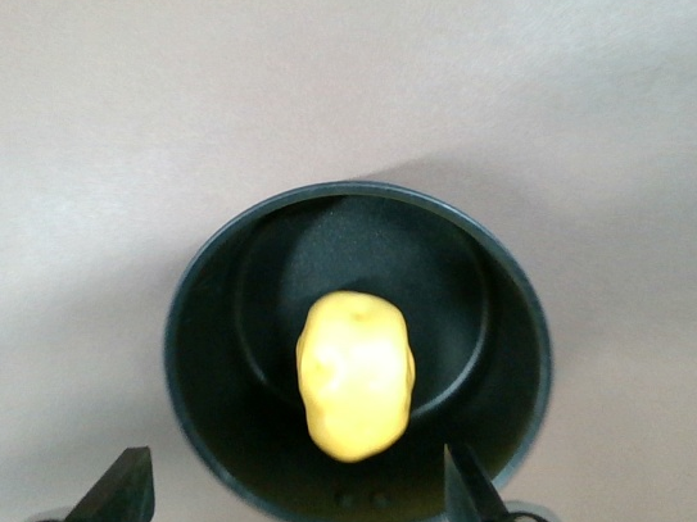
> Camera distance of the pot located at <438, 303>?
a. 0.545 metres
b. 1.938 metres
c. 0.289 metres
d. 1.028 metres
c
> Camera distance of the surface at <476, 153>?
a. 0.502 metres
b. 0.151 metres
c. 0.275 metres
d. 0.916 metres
c
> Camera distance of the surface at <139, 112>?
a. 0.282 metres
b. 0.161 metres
a
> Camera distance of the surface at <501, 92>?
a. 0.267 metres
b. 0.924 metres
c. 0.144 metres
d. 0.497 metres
a
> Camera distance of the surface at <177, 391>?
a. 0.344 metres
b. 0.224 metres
b
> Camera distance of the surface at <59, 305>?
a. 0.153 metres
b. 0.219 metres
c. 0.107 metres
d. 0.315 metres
d
